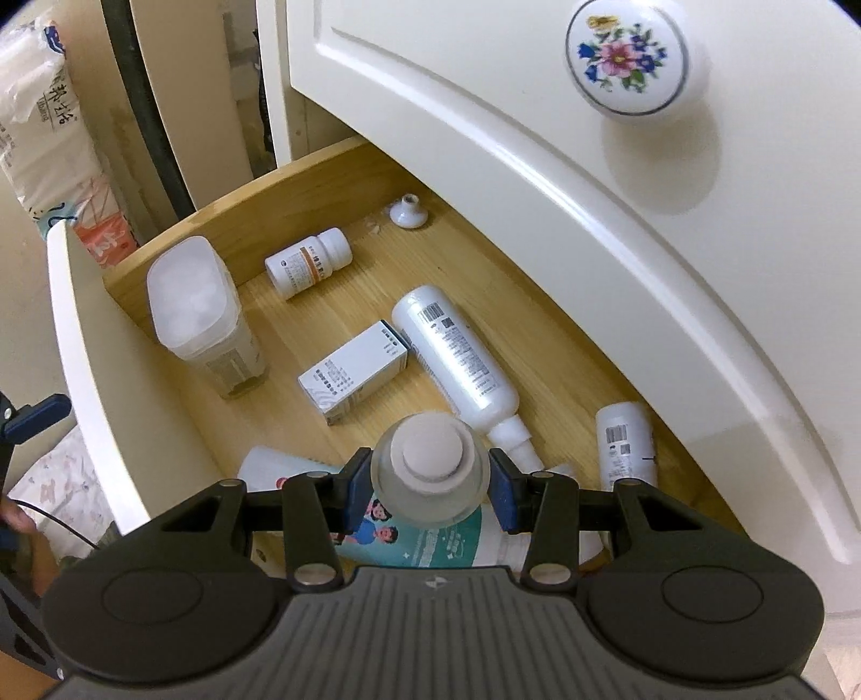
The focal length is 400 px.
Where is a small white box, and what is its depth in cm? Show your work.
Pixel: (353, 372)
Edge pixels: (312, 403), (400, 336)
Size in the image = √((400 - 312)² + (403 - 336)²) = 111 px
True size ≈ 6.5 cm
Distance from the camera = focal length × true size / size in the image = 400 × 6.5 / 111 = 23.4 cm
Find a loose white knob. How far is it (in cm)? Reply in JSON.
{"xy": [409, 213], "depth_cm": 29.9}
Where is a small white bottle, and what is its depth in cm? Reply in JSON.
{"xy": [627, 442], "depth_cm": 21.8}
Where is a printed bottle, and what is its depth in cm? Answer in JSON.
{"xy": [431, 539], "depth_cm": 17.4}
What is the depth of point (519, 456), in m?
0.220
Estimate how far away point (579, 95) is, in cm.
8.9
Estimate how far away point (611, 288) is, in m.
0.125
